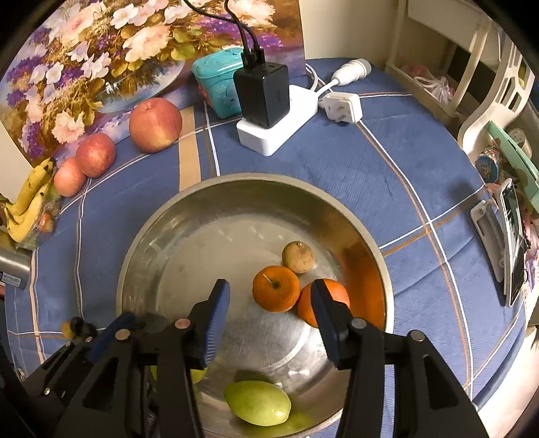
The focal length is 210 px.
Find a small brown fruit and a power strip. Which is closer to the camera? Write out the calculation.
Small brown fruit: pixel (298, 256), depth: about 15.7 cm
Power strip: pixel (259, 139), depth: about 20.4 cm
Comparison: 15.7 < 20.4
Closer to the camera: small brown fruit
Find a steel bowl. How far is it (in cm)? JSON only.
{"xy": [227, 227], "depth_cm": 19.2}
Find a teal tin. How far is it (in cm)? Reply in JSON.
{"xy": [214, 70], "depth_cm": 18.2}
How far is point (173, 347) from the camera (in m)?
0.062
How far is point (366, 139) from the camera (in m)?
0.220
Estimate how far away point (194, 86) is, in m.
0.254
